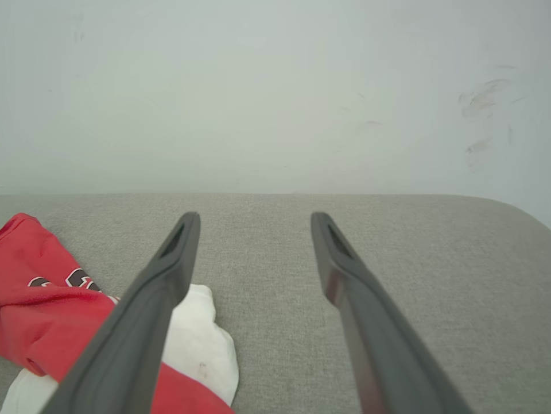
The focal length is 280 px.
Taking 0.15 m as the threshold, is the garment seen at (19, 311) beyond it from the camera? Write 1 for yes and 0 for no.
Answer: 1
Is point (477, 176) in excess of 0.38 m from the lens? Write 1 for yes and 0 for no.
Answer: 1
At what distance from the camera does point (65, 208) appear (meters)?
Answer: Point (65, 208) lies at roughly 0.430 m from the camera.
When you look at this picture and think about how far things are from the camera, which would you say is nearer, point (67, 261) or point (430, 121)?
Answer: Of point (67, 261) and point (430, 121), the one in front from the camera's view is point (67, 261).
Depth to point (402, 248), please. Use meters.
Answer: In this image, the depth of point (402, 248) is roughly 0.336 m.
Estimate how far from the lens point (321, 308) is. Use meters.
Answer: The range from the camera to point (321, 308) is 0.261 m.
